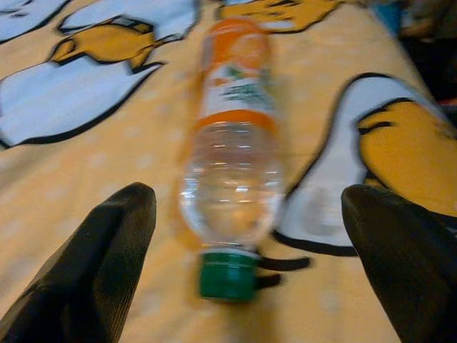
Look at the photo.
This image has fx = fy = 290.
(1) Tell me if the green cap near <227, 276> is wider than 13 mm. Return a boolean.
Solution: True
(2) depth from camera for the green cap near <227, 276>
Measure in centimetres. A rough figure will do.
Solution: It's roughly 14 cm from the lens.
